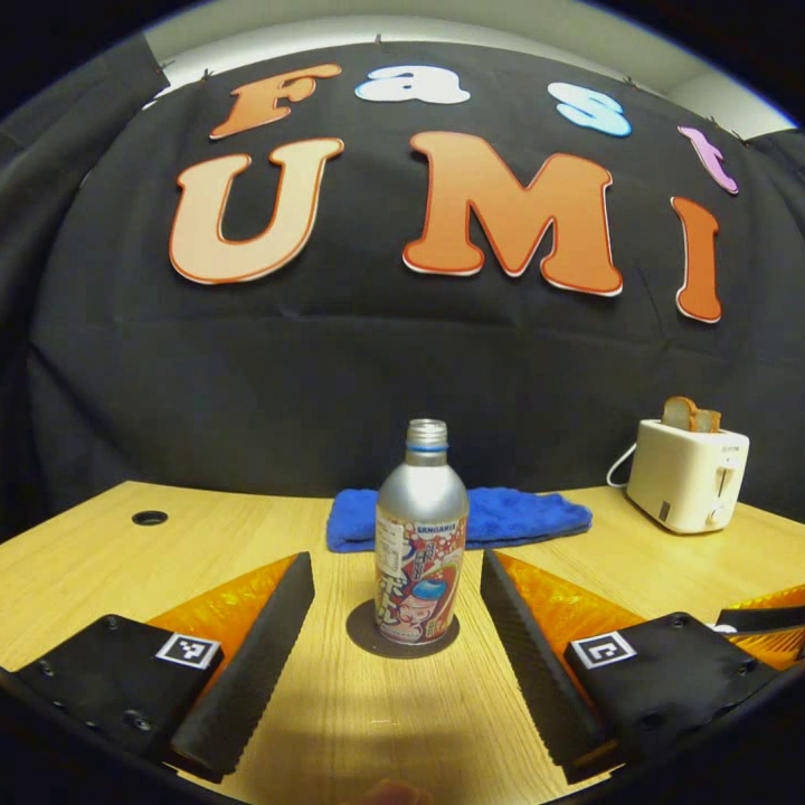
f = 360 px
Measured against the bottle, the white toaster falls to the right in the image.
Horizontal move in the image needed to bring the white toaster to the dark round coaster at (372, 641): left.
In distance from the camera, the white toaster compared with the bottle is farther.
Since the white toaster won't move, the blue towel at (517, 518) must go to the right in the image to meet it.
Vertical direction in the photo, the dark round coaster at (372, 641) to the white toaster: up.
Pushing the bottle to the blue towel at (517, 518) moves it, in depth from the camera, farther
